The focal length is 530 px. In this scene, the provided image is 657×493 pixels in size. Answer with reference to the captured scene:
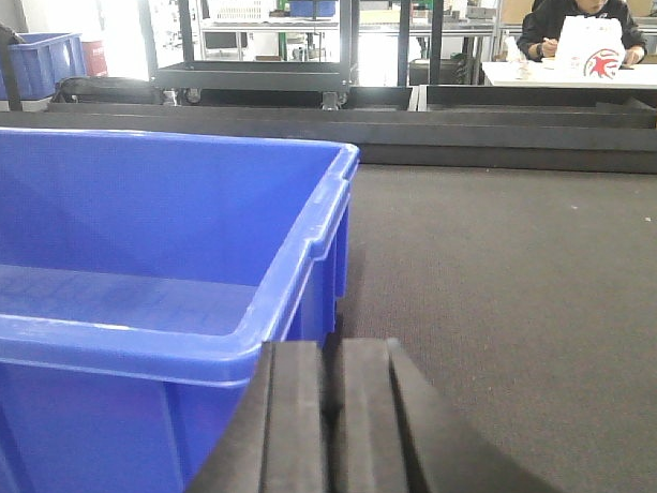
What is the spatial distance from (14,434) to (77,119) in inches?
36.48

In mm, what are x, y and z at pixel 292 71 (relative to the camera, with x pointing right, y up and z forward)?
(-118, 568, 1702)

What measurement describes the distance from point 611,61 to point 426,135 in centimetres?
153.7

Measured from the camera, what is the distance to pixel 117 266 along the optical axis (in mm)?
612

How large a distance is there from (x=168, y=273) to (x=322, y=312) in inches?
9.05

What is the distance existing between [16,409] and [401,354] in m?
0.25

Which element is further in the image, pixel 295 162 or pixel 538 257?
pixel 538 257

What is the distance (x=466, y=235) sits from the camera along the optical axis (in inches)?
27.79

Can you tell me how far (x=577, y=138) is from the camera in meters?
0.92

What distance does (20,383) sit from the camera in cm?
26.1

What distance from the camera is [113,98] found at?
147.2 cm

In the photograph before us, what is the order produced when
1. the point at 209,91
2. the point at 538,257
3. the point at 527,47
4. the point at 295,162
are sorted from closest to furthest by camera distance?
the point at 295,162, the point at 538,257, the point at 209,91, the point at 527,47

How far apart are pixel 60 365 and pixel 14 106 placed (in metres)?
1.48

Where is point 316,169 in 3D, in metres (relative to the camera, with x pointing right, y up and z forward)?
(-0.012, 0.076, 0.520)

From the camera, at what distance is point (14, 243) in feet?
2.06

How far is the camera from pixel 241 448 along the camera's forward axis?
0.271ft

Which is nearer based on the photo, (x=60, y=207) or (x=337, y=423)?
(x=337, y=423)

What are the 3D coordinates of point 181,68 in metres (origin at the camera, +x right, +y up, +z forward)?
(-0.492, 0.599, 1.761)

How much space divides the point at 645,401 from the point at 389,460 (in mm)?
434

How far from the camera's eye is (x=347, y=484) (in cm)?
7.7

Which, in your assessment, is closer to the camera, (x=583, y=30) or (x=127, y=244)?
(x=127, y=244)

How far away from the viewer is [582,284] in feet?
1.95

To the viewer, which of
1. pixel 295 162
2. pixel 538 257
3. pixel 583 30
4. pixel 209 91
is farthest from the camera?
pixel 583 30
